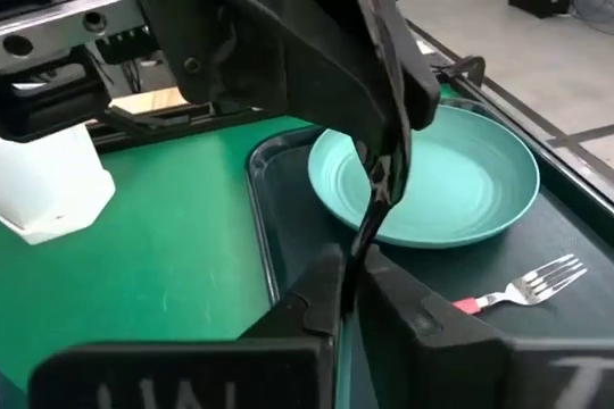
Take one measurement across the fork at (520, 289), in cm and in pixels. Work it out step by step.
Physical span: about 2.5 cm
Edge pixels: (516, 278), (527, 304)
Span in the image = sqrt((527 - 516)^2 + (304 - 278)^2) = 28 px
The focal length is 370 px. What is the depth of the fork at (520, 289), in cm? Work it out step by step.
Depth = focal length * physical span / span in the image = 370 * 2.5 / 28 = 33.0 cm
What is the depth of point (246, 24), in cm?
8.4
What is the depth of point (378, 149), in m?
0.077
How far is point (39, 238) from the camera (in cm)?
43.2
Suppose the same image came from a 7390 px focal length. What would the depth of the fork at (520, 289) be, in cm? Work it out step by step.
Depth = focal length * physical span / span in the image = 7390 * 2.5 / 28 = 659.8 cm
